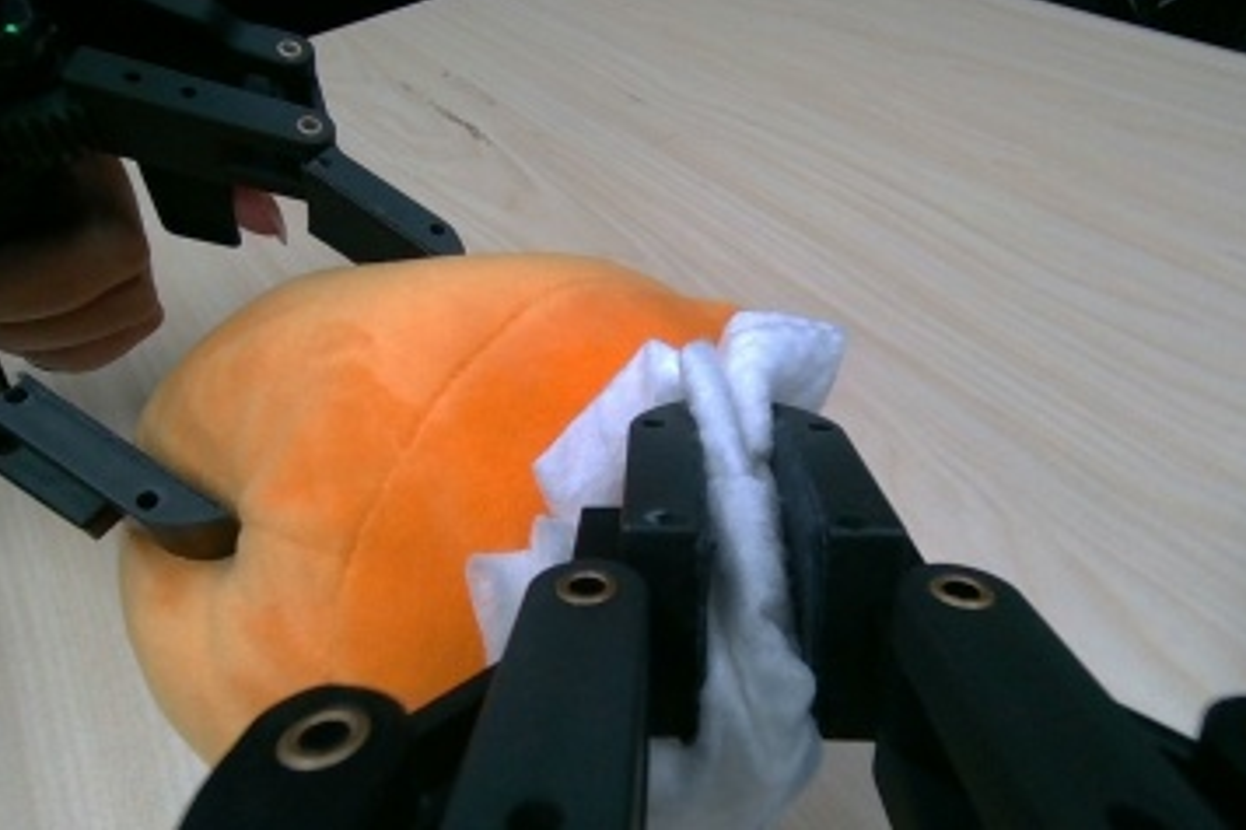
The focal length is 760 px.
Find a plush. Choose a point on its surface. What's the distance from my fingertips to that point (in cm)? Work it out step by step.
Where the fingertips would meet: pixel (714, 454), depth: about 11.2 cm
Plush: pixel (362, 411), depth: about 11.0 cm
Ahead = object depth - fingertip depth = 11.0 - 11.2 = -0.2 cm
Right of the fingertips: about -5.1 cm
Down from the fingertips: about -0.6 cm
Straight-line distance = sqrt(ahead^2 + right^2 + down^2) = sqrt((-0.2)^2 + (-5.1)^2 + (-0.6)^2) = 5.1 cm
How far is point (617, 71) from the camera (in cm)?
42.6
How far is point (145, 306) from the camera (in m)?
0.203
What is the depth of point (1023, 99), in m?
0.377
